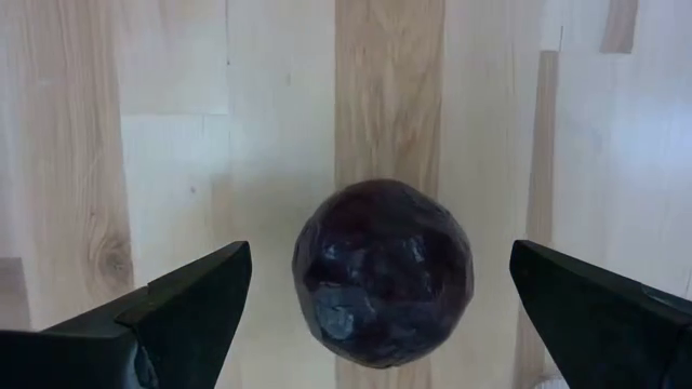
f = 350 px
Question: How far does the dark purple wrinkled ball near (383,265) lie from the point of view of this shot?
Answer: 10.4cm

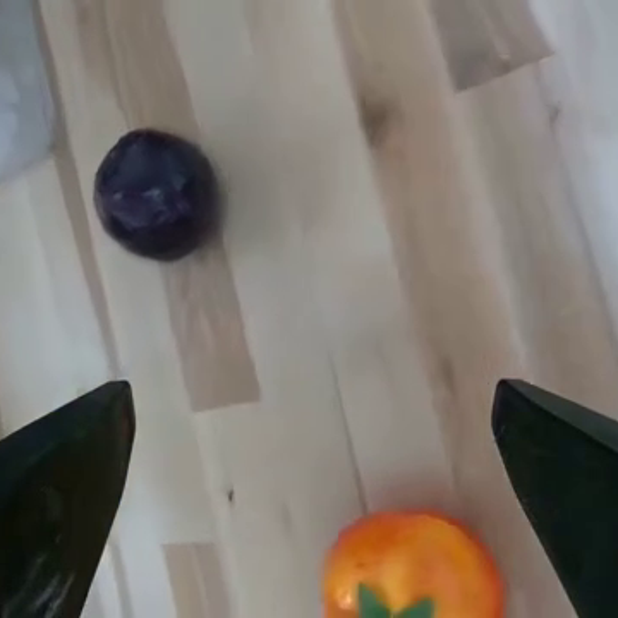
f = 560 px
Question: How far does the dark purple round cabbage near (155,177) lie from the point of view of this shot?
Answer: 25.9cm

